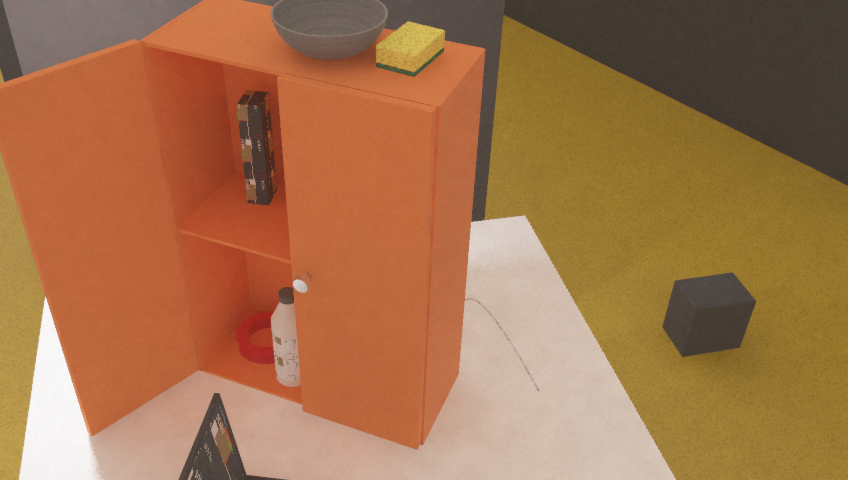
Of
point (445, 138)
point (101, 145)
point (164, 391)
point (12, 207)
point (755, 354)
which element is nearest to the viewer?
point (445, 138)

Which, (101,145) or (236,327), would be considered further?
(236,327)

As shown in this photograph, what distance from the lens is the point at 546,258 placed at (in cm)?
184.4

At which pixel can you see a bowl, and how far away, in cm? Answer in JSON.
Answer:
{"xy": [329, 24], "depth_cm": 120.2}

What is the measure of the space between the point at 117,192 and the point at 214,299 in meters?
0.341

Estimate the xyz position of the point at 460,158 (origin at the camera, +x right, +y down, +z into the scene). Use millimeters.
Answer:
(51, -113, 1204)

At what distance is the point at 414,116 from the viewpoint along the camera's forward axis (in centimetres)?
105.6

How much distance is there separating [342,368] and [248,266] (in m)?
0.345

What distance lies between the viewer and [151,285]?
1377mm

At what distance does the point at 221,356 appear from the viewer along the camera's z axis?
157.6 centimetres

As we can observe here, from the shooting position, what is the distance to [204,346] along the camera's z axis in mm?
1542

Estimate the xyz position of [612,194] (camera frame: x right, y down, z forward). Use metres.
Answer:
(0.758, -0.183, 3.487)

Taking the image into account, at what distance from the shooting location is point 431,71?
1.127 metres

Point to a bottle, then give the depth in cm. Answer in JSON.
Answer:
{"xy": [285, 339], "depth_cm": 145.4}

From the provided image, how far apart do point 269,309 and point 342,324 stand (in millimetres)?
385

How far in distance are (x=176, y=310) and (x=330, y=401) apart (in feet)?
0.976

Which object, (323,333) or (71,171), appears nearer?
(71,171)

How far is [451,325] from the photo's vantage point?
141.4 cm

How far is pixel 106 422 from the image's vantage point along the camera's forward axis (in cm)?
143.7
